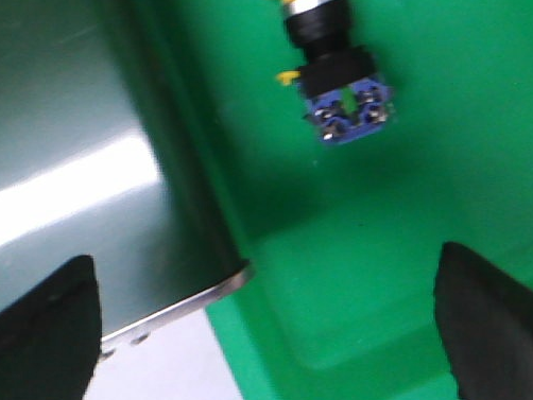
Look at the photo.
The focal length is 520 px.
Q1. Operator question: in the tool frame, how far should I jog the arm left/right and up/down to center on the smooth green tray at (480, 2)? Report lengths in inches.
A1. It's 3.9 inches to the right and 1.9 inches up in the gripper's frame.

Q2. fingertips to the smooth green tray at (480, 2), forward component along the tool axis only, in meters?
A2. Estimated 0.160 meters.

